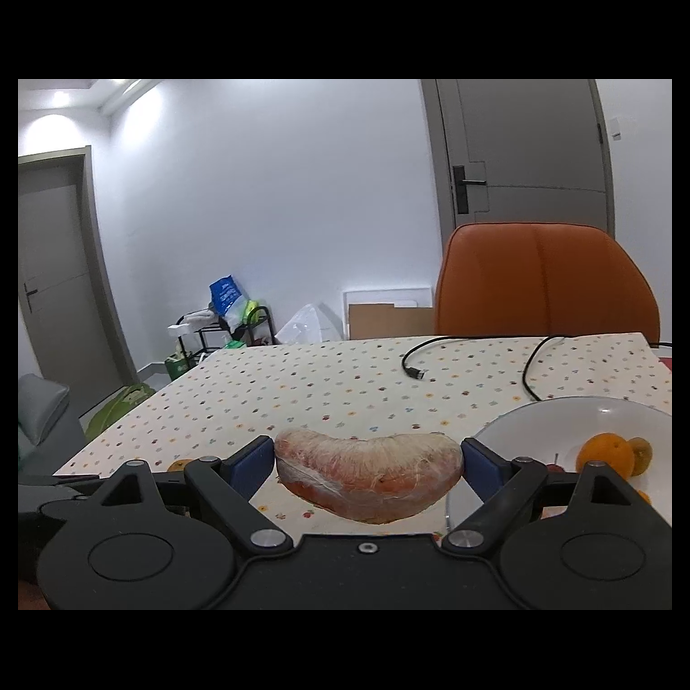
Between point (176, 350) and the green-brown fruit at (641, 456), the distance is 2.371 m.
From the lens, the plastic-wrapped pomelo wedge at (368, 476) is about 0.101 m away.
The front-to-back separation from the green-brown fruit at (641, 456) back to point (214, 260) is 1.806 m.
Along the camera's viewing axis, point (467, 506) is 0.161 m out.
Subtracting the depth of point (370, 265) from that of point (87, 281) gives 0.406 m.
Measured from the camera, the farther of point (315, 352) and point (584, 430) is point (315, 352).
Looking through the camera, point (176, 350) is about 2.107 m away.
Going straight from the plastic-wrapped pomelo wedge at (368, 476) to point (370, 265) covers 1.644 m.
